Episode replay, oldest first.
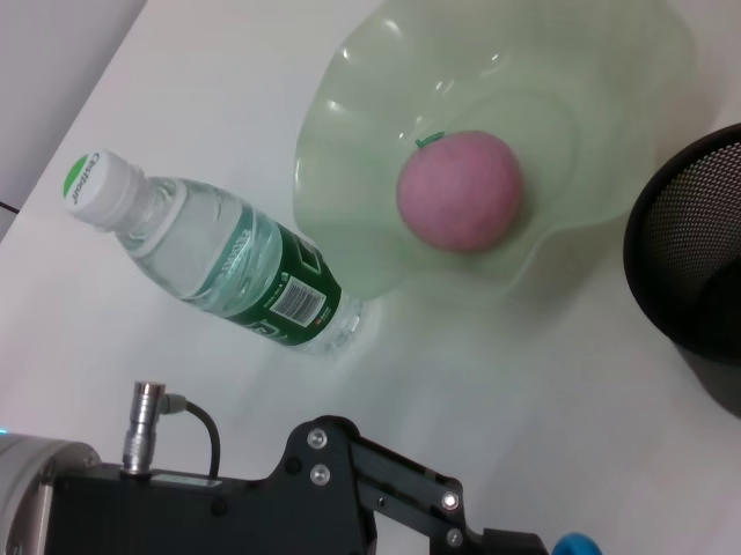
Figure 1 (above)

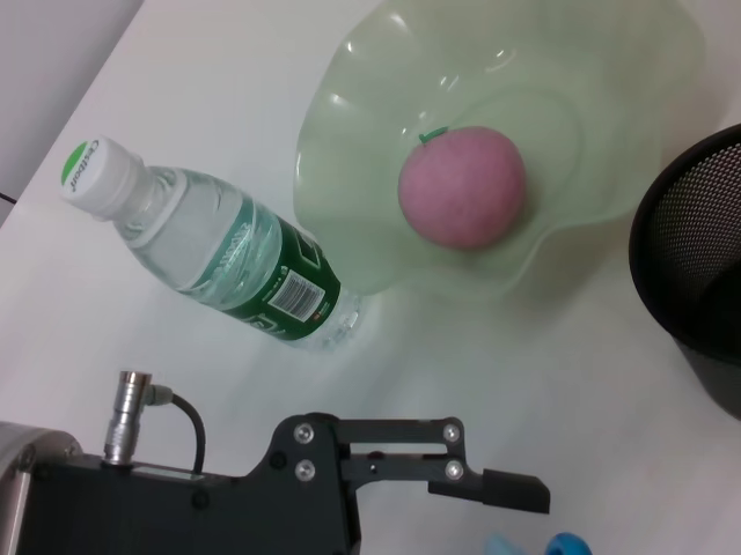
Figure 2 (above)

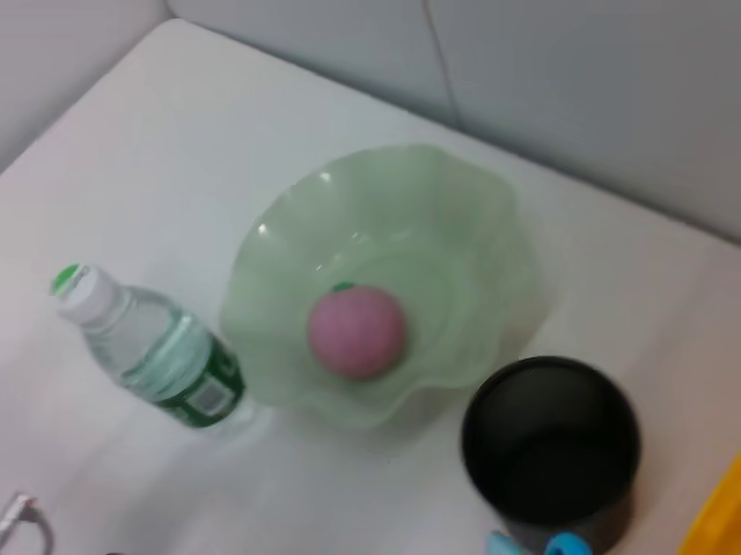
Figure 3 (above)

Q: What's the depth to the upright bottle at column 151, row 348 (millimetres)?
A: About 410mm.
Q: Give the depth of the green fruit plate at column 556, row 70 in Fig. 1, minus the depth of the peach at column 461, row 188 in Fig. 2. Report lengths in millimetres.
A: 58mm.
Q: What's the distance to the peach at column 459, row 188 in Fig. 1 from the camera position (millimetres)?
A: About 346mm.
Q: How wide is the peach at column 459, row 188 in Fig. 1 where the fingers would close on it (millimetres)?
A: About 65mm.
